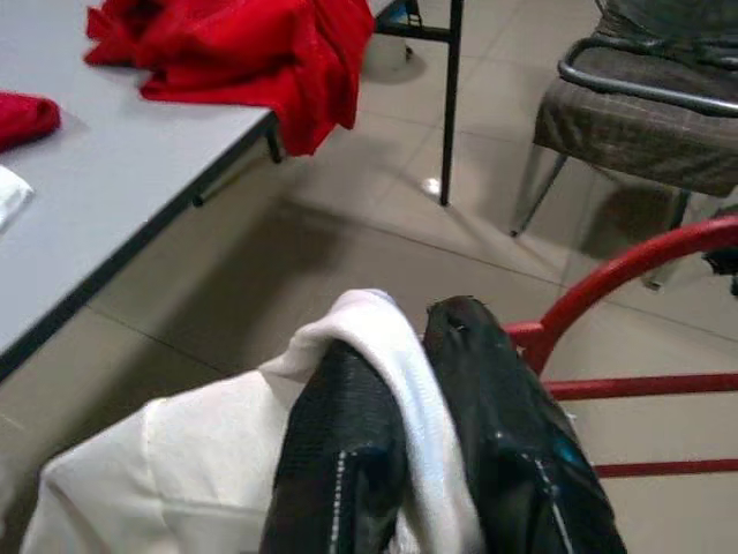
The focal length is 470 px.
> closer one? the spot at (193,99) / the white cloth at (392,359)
white cloth at (392,359)
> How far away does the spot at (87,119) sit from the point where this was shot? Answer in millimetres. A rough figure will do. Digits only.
438
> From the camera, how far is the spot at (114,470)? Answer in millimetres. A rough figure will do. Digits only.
135
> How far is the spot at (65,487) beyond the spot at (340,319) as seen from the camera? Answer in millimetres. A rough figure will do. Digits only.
67
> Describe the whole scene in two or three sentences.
A black gripper is holding a piece of white fabric above a tiled floor. To the left is a light-topped table with red fabric on it, some of it hanging over the edge. On the right are a red metal frame and a chair with a dark seat.
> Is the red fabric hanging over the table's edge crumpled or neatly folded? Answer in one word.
Crumpled
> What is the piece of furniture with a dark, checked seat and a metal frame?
A chair
